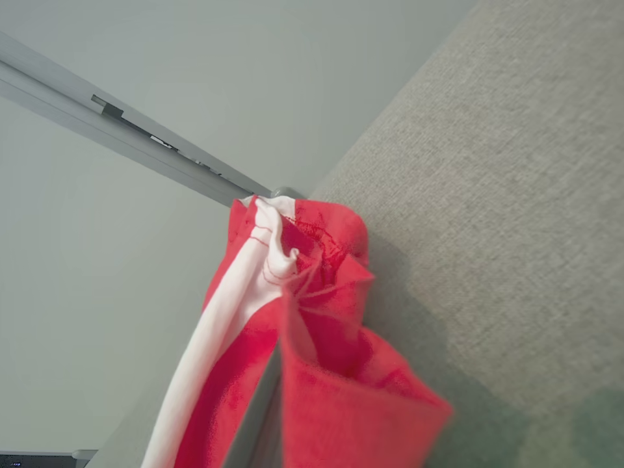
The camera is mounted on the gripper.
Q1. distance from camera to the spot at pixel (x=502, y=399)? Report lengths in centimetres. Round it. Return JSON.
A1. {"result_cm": 8}

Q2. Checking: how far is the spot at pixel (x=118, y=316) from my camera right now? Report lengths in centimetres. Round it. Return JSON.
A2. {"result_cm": 62}

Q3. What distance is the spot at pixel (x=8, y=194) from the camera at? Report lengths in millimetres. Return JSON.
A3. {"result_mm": 442}

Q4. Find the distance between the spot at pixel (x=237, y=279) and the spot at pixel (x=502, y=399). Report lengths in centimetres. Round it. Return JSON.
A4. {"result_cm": 9}

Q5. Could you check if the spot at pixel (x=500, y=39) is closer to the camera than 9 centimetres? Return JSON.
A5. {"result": false}

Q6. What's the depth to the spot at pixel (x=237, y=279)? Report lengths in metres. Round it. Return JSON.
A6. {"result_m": 0.11}

